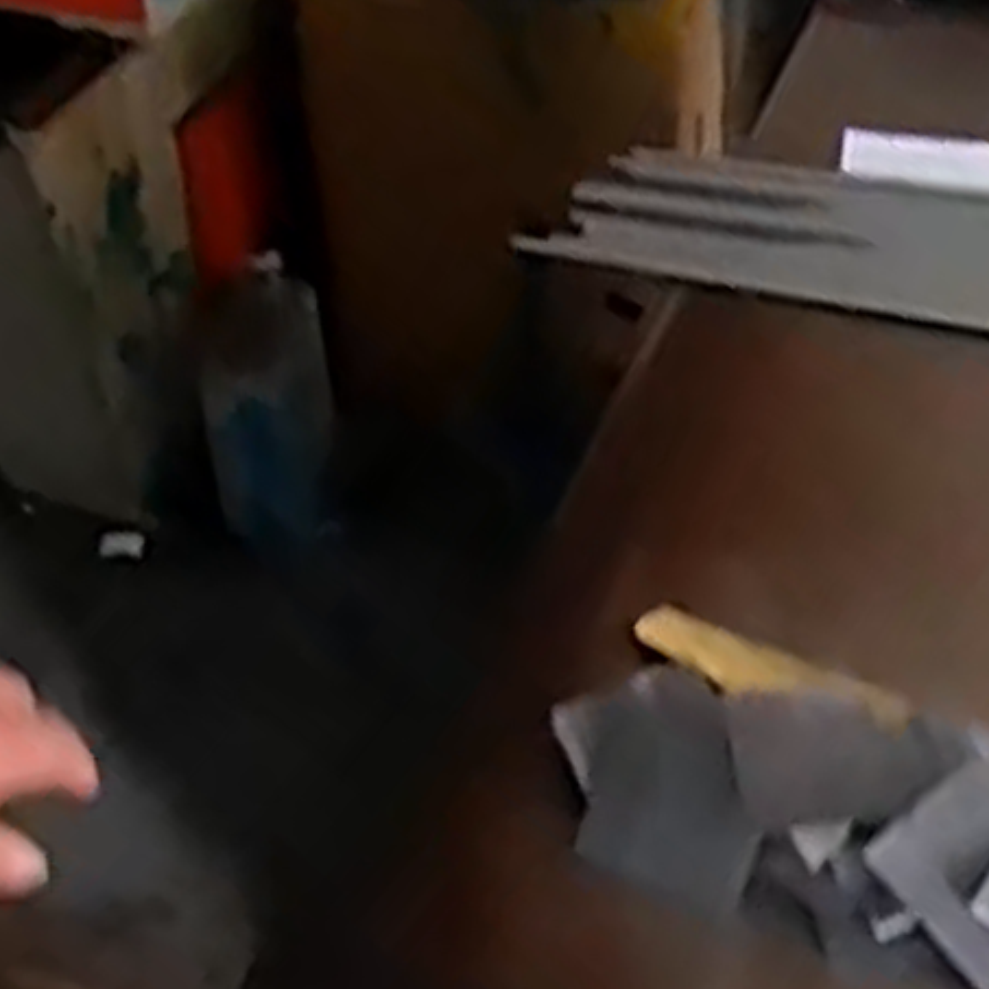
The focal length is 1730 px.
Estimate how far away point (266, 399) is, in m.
1.812
